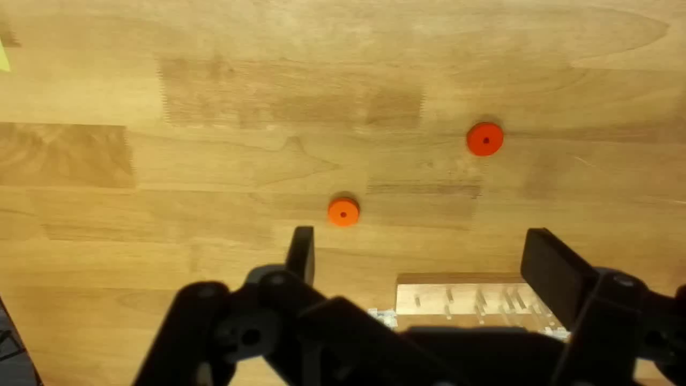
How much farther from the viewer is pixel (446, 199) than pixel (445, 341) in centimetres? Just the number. 37.1
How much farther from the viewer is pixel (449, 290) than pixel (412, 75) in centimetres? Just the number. 12.1
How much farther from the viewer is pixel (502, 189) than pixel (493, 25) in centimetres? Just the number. 8.3
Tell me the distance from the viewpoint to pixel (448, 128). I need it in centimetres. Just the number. 42.3
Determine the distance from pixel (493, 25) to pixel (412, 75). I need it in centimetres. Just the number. 8.7
